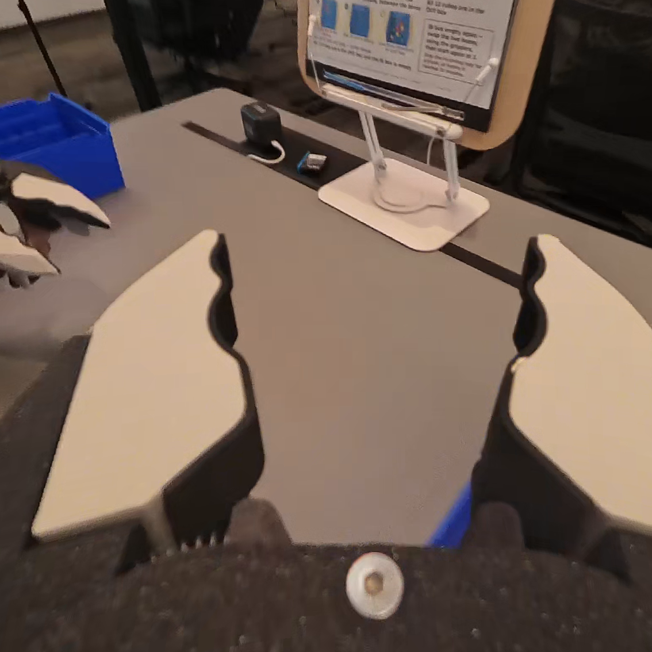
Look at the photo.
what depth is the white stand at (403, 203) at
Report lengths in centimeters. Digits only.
65.2
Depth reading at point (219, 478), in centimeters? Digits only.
7.4
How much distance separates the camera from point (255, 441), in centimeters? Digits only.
7.9
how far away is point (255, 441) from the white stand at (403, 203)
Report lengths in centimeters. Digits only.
61.9
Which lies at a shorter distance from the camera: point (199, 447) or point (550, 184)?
point (199, 447)
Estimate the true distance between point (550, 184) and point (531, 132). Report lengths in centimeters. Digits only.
17.2
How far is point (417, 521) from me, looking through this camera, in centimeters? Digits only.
37.5
